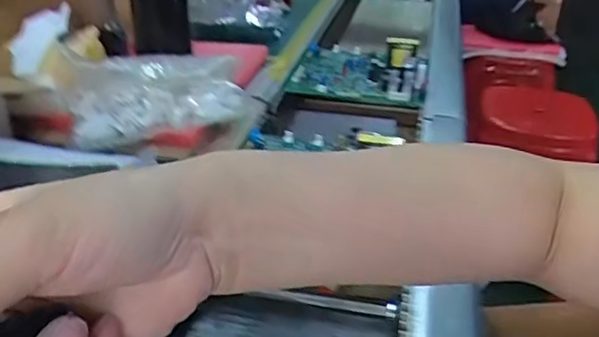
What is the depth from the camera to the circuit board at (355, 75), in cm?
84.2
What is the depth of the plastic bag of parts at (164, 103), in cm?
61.4
